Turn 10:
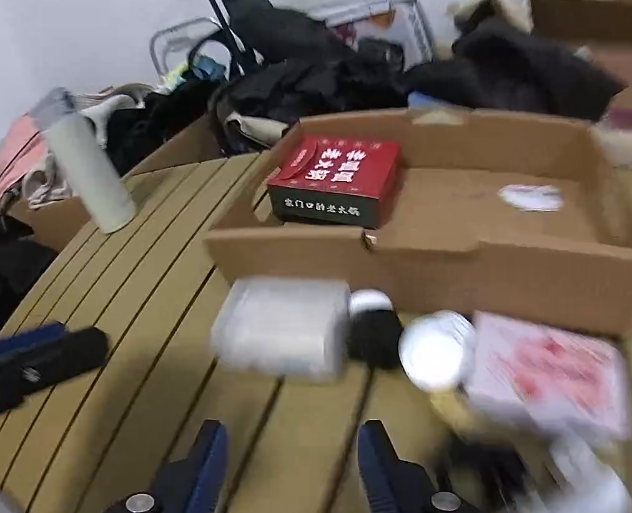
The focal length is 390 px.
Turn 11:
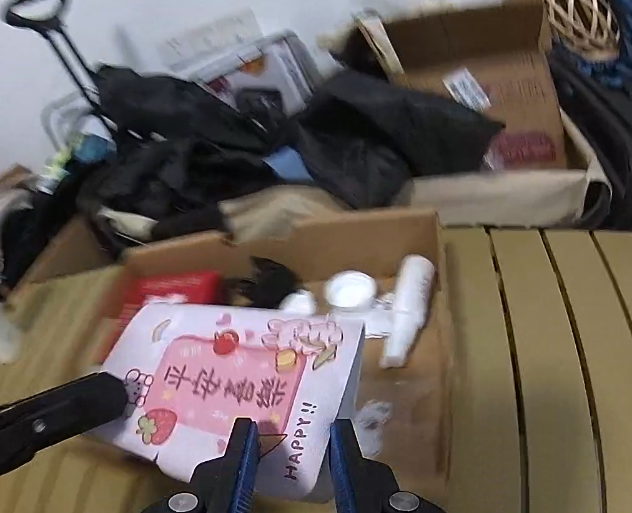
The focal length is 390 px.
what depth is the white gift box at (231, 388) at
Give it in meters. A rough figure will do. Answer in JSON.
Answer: {"result_m": 0.13}
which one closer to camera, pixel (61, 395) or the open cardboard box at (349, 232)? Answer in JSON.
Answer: {"result": "pixel (61, 395)"}
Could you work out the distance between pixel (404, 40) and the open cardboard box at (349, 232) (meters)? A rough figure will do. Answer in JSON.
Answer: {"result_m": 0.28}
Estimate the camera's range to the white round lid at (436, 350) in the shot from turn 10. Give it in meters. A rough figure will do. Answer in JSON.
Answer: {"result_m": 0.21}
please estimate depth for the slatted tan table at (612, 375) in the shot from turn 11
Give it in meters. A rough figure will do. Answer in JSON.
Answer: {"result_m": 0.21}
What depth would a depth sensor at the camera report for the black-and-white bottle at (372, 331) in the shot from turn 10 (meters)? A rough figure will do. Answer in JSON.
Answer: {"result_m": 0.23}
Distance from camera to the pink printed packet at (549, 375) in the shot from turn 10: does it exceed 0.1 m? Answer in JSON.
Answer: {"result": true}
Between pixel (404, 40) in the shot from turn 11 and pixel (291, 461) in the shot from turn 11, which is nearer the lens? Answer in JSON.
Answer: {"result": "pixel (291, 461) in the shot from turn 11"}
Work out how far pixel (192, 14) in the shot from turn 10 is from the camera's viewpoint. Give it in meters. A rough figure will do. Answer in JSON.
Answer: {"result_m": 0.92}
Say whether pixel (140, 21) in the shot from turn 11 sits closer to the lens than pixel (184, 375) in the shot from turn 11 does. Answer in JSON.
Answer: {"result": false}
